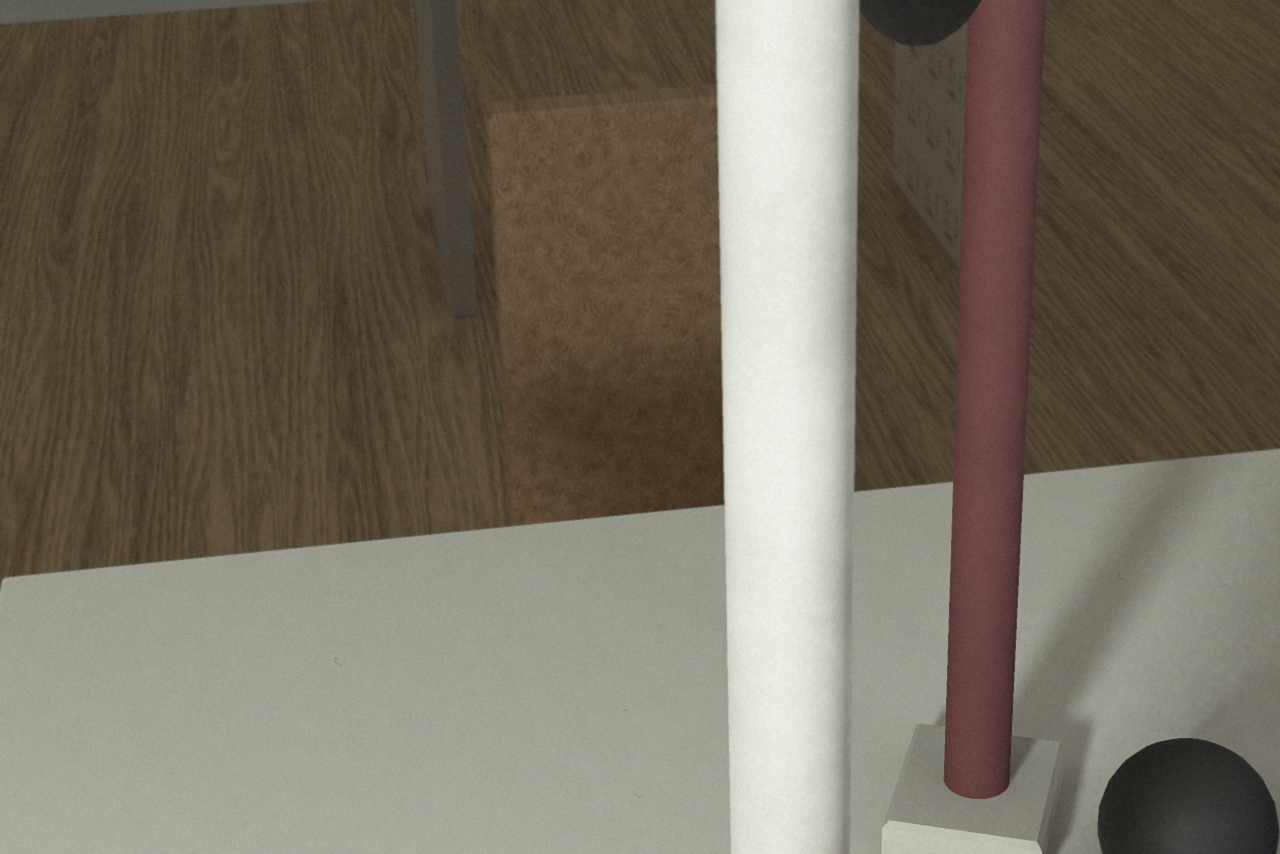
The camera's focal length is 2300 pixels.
(1) checking depth order, pixel (x=1008, y=351) or pixel (x=738, y=638) nearer the camera? Reply in plain English.
Solution: The closer one is pixel (x=738, y=638).
(2) Is pixel (x=450, y=733) further back in the scene than pixel (x=1013, y=483)?
Solution: yes
(3) What's the range from the camera to pixel (x=1017, y=688) in centimeters? Roughly is fine. Reply in plain English.
Solution: I'd say 87 centimetres.
(4) Which is nearer to the camera, would you say: pixel (x=593, y=310) or pixel (x=954, y=700)? Reply in plain English.
Solution: The closer one is pixel (x=954, y=700).
(5) Q: distance between pixel (x=1013, y=483) and pixel (x=593, y=310) in centimeters? Roughly is fine. Reply in plain English.
Solution: That's roughly 132 centimetres.
